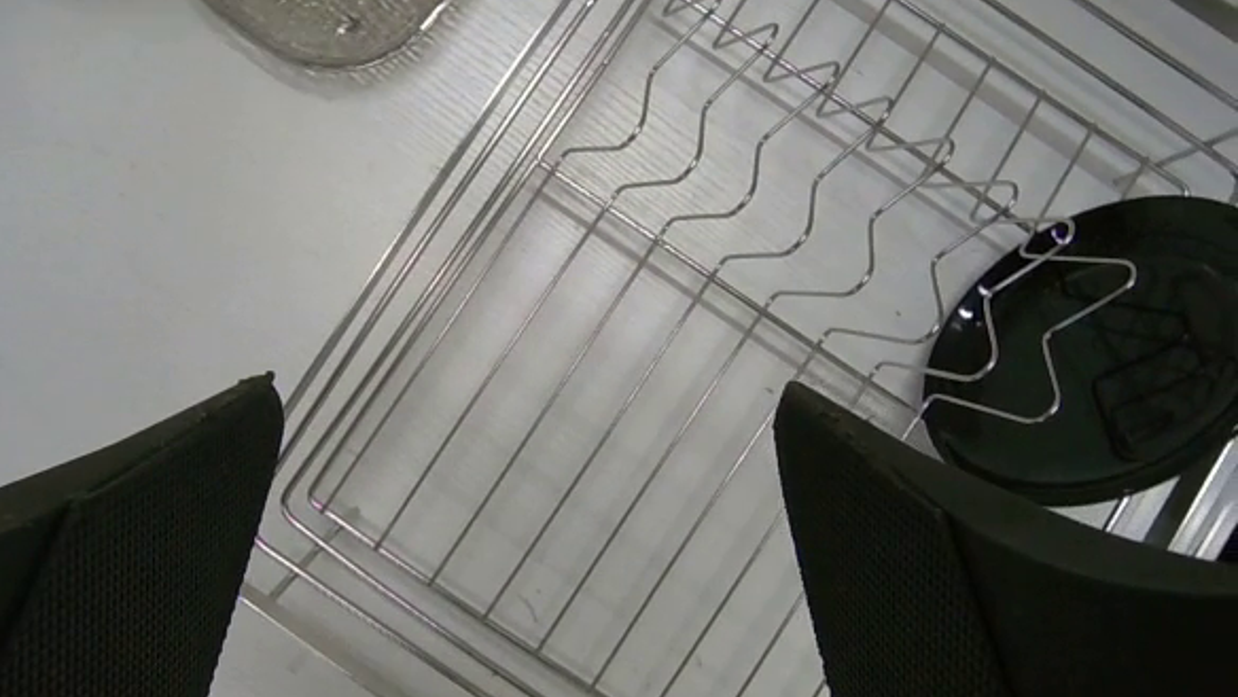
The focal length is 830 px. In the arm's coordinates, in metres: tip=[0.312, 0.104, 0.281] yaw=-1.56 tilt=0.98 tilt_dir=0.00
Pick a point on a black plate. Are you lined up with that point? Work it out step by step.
Black plate: at (1145, 367)
Spot straight below the gripper: (534, 389)
Error right in the image: about 0.239 m
Error up in the image: about 0.011 m
Image right, in the arm's axes = (cos(yaw), sin(yaw)) = (cos(-1.56), sin(-1.56)) = (0.011, -1.000)
Image up, in the arm's axes = (-sin(yaw), cos(yaw)) = (1.000, 0.011)
Move = error right * image right + error up * image up = 0.239 * (0.011, -1.000) + 0.011 * (1.000, 0.011) = (0.014, -0.239) m
Goal = tip + move = (0.312, 0.104) + (0.014, -0.239) = (0.326, -0.135) m
Length of the move = sqrt(0.014^2 + (-0.239)^2) = 0.239 m
Lined up (within 0.02 m)? 0.239 >= 0.02, so no
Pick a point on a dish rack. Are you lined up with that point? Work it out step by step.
Dish rack: at (802, 98)
Spot straight below the gripper: (534, 389)
Error right in the image: about 0.136 m
Error up in the image: about 0.151 m
Image right, in the arm's axes = (cos(yaw), sin(yaw)) = (cos(-1.56), sin(-1.56)) = (0.011, -1.000)
Image up, in the arm's axes = (-sin(yaw), cos(yaw)) = (1.000, 0.011)
Move = error right * image right + error up * image up = 0.136 * (0.011, -1.000) + 0.151 * (1.000, 0.011) = (0.152, -0.134) m
Goal = tip + move = (0.312, 0.104) + (0.152, -0.134) = (0.464, -0.030) m
Length of the move = sqrt(0.152^2 + (-0.134)^2) = 0.203 m
Lined up (within 0.02 m)? 0.203 >= 0.02, so no
